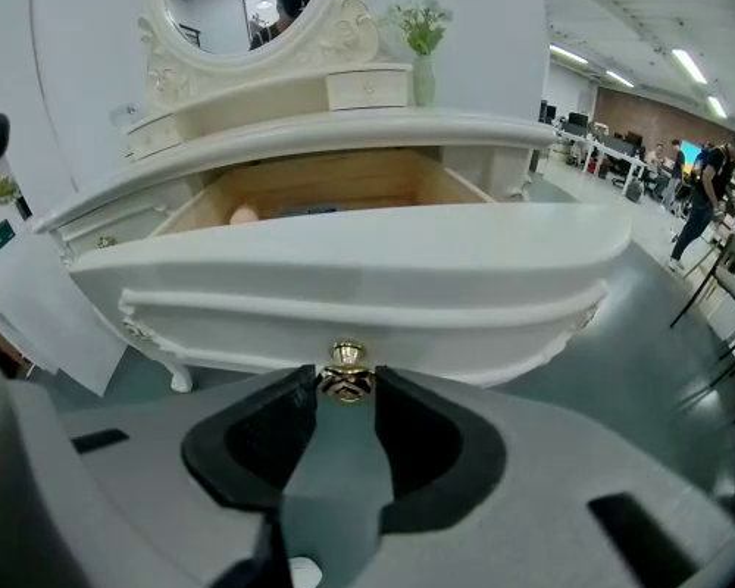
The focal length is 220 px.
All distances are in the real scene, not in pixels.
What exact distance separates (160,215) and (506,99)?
92.3 centimetres

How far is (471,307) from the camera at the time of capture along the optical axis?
0.340 feet

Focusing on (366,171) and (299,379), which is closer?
(299,379)

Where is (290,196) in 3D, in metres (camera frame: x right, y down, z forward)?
(-0.121, -0.152, 0.310)

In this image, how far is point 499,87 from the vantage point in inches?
17.43

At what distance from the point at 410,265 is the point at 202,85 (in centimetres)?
72.5

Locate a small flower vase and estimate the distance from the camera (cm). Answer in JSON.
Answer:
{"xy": [424, 72], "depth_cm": 36.3}

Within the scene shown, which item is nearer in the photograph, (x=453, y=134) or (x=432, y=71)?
(x=453, y=134)

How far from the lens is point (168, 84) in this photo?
0.286 meters

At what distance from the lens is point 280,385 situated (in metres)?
0.084

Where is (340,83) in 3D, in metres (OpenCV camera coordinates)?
(-0.046, -0.429, 0.328)

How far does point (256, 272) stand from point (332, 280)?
0.035 metres

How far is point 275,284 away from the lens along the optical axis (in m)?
0.095

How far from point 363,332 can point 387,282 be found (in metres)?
0.028

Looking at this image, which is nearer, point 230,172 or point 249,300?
point 249,300

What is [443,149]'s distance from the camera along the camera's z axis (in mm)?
229

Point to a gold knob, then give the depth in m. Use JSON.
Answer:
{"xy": [346, 377], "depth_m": 0.106}

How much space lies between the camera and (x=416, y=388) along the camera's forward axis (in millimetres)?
87

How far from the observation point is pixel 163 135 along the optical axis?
32.0cm
